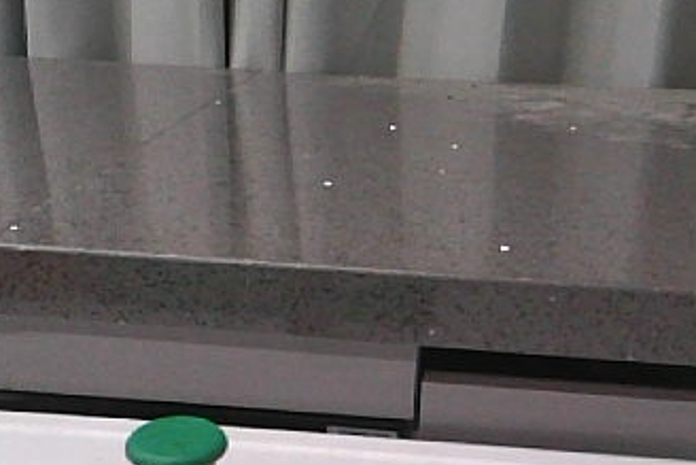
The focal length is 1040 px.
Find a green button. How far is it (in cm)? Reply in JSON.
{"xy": [179, 444], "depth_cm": 39.4}
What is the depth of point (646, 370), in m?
0.540
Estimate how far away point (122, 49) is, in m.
1.026
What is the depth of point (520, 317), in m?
0.519
